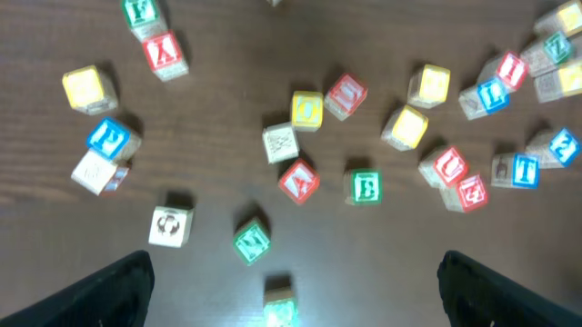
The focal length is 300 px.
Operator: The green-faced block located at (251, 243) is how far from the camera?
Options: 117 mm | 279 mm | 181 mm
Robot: 279 mm
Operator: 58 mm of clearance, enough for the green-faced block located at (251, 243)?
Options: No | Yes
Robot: Yes
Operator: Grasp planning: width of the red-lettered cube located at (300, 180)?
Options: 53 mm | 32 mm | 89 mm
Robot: 32 mm
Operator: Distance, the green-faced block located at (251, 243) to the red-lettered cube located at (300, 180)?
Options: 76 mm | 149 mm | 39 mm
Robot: 76 mm
